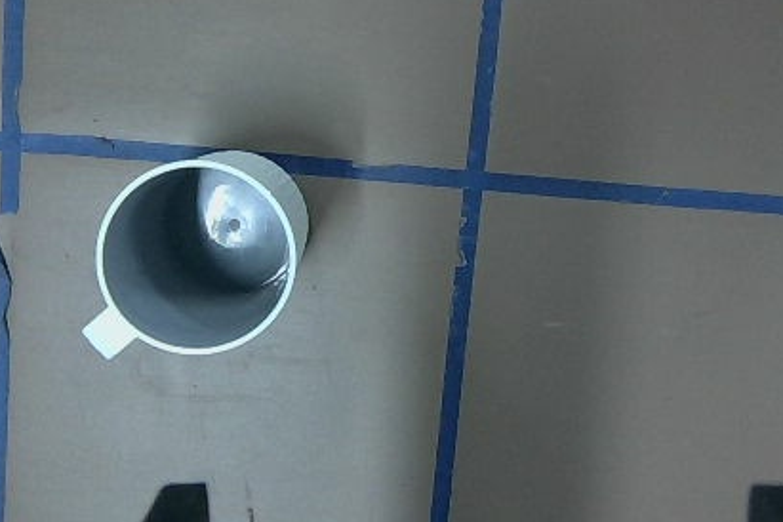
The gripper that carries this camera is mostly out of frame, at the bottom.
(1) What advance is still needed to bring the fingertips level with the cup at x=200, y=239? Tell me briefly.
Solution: 12.0 inches ahead.
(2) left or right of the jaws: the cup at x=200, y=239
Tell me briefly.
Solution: left
